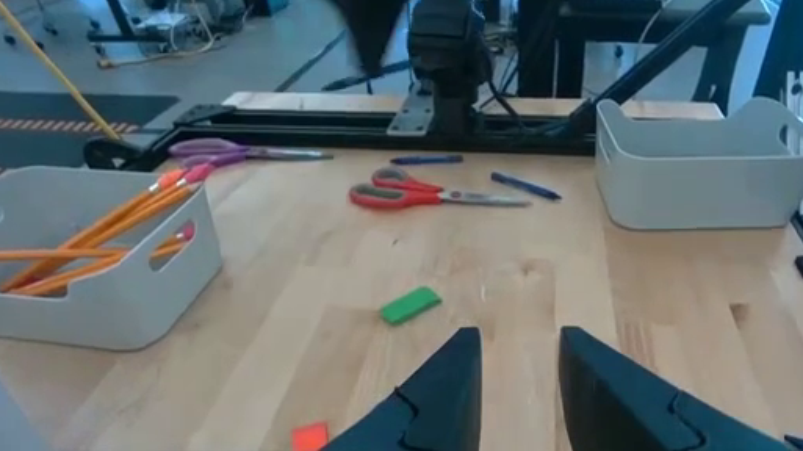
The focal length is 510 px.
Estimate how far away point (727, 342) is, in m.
0.383
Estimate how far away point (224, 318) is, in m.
0.418
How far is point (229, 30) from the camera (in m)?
4.217
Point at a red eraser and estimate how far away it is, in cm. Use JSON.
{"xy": [309, 437], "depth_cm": 32.4}
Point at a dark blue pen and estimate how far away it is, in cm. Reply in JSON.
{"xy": [504, 179], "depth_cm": 57.5}
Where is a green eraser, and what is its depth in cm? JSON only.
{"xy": [420, 299], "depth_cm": 42.0}
